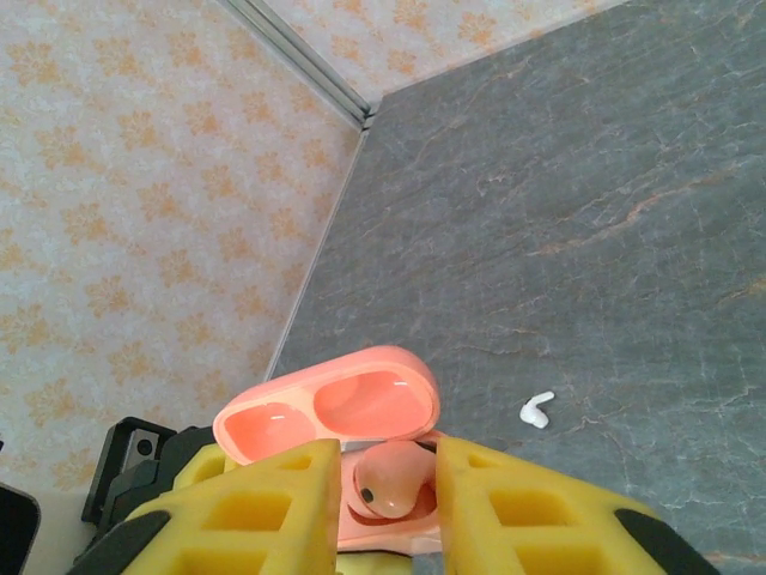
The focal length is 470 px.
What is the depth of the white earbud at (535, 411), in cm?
37.0
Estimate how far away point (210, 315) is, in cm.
70.0
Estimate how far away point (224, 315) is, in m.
0.714
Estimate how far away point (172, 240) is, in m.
0.661
